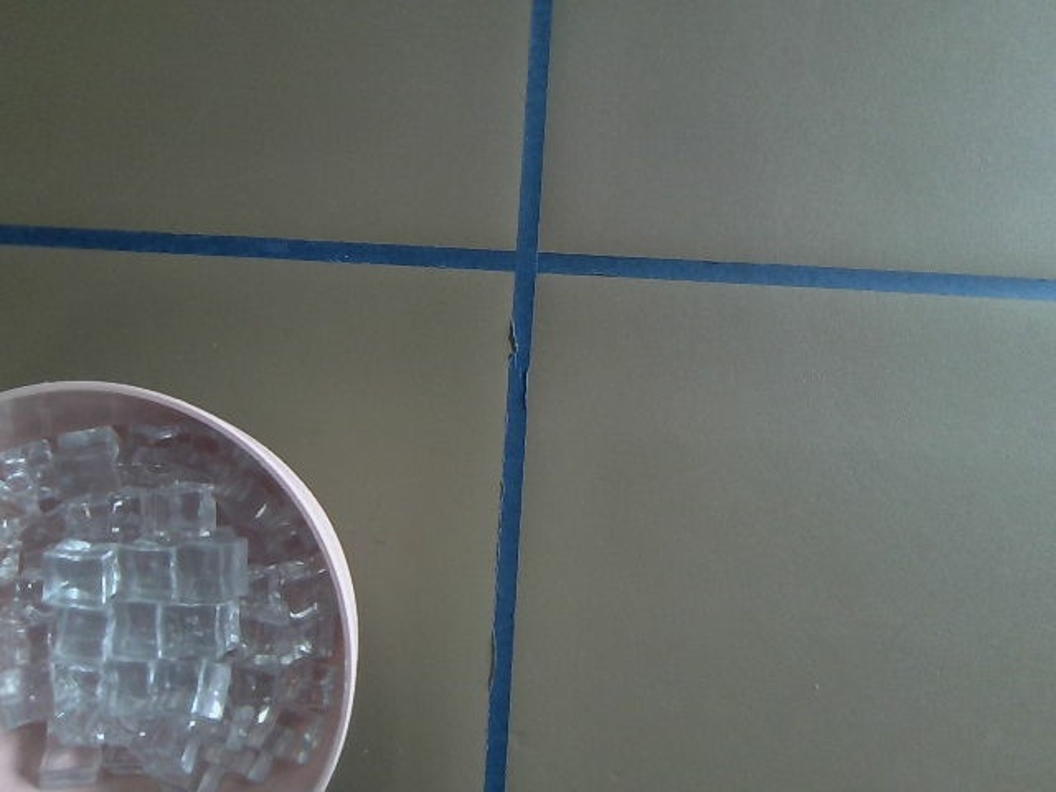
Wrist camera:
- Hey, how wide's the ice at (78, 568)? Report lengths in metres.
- 0.031 m
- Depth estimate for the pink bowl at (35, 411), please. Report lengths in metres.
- 0.295 m
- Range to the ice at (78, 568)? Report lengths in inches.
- 12.3 in
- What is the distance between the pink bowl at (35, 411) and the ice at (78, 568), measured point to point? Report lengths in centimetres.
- 6.8 cm
